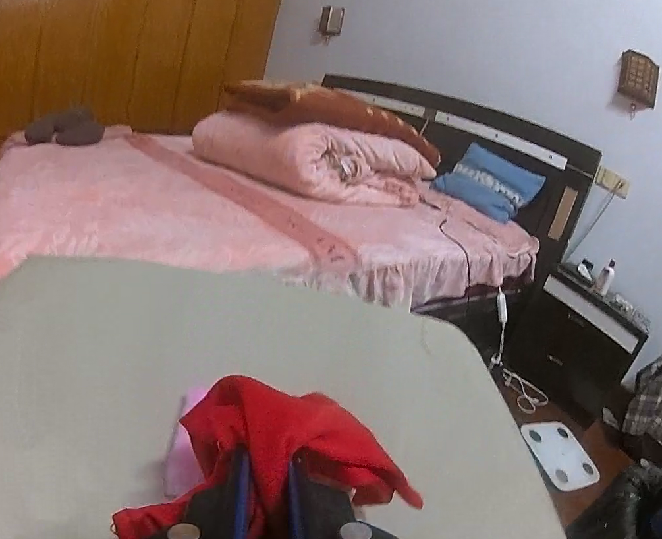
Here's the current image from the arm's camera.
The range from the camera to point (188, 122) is 3.07 m.
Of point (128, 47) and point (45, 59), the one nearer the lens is point (45, 59).
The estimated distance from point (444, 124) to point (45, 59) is 2.64 m.
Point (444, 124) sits 2.09 m from the camera.
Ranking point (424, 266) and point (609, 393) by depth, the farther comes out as point (609, 393).
